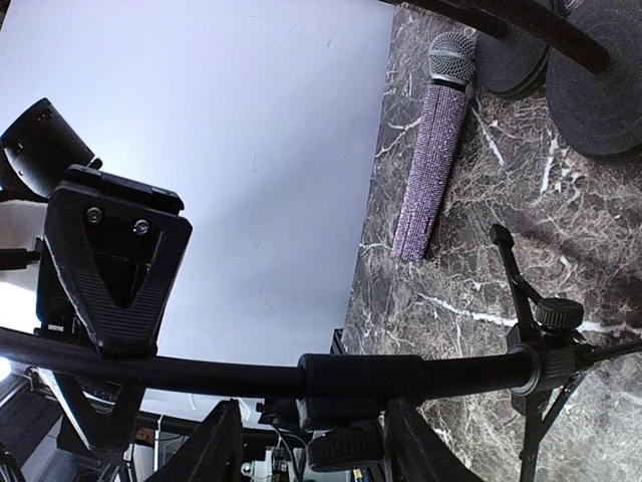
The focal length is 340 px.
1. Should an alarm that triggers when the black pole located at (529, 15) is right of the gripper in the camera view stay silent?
No.
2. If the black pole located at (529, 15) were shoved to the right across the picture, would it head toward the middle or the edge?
The edge.
